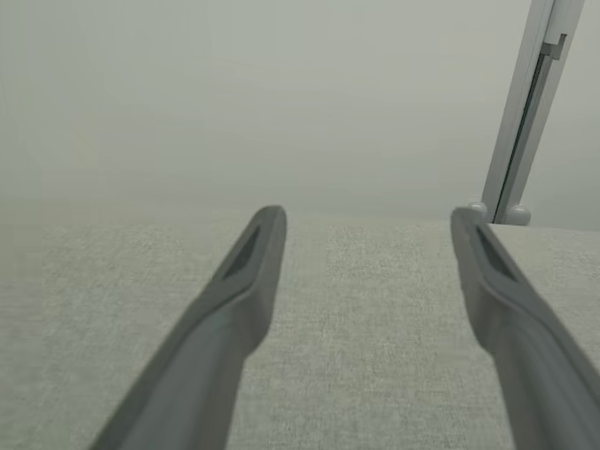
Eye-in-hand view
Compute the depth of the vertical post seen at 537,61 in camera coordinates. 21.7 inches
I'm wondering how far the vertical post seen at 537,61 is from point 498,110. 3.4 inches
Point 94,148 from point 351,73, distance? 15.4 inches
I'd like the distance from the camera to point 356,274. 11.5 inches
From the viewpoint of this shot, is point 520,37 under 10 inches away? nope
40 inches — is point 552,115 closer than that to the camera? yep
